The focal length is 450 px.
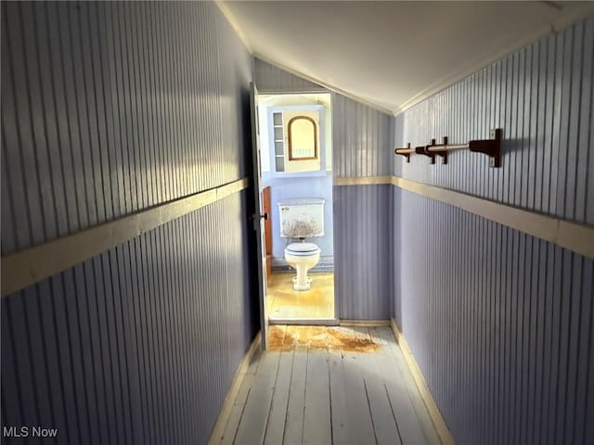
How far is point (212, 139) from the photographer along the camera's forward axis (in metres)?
2.22

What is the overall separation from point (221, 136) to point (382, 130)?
59.6 inches

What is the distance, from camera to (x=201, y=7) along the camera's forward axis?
206cm

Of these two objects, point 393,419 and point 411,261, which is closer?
point 393,419

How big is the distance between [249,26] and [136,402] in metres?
2.10

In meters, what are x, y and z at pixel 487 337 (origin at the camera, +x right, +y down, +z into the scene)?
(0.66, 0.40, 1.57)

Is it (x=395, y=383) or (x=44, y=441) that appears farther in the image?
(x=395, y=383)

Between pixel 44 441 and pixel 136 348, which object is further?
pixel 136 348

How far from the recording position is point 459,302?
1.88m

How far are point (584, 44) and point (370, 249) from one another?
272 cm

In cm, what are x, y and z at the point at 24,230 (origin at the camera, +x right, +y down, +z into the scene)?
(-49, 1, 82)

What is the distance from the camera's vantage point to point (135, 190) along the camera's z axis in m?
1.31

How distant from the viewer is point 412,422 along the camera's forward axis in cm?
231

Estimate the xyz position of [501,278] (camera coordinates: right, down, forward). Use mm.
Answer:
(653, 179, 1450)

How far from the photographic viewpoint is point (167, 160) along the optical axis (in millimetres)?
1581

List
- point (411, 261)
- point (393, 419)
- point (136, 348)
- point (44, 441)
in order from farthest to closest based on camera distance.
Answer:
1. point (411, 261)
2. point (393, 419)
3. point (136, 348)
4. point (44, 441)

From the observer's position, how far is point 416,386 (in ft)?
8.73

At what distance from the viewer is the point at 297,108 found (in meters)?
4.87

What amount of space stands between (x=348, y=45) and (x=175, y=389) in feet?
5.19

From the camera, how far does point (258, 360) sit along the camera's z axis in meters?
3.08

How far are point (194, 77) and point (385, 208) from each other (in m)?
2.05

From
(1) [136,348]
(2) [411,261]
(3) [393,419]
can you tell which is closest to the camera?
(1) [136,348]

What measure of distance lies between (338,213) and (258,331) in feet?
3.61
